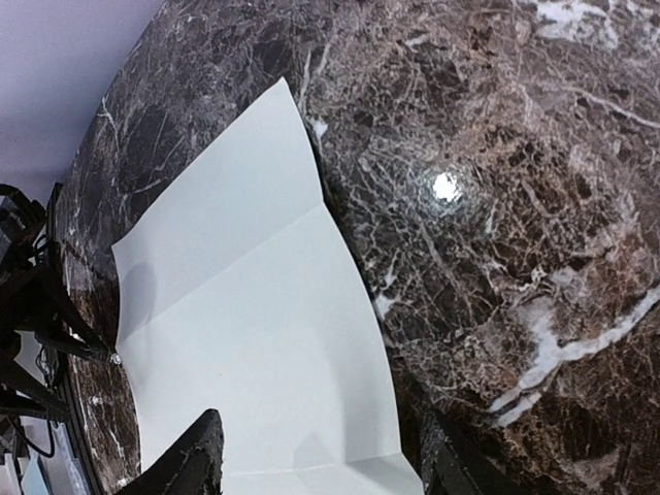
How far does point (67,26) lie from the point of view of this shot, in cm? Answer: Depth: 29.4cm.
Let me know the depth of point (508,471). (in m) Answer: Roughly 0.082m.
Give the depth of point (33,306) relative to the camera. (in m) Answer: 0.199m from the camera.
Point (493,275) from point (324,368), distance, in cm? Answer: The distance is about 6.8cm.
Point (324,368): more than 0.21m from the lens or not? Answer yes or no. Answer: no
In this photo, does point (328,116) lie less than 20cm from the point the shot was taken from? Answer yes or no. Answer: yes
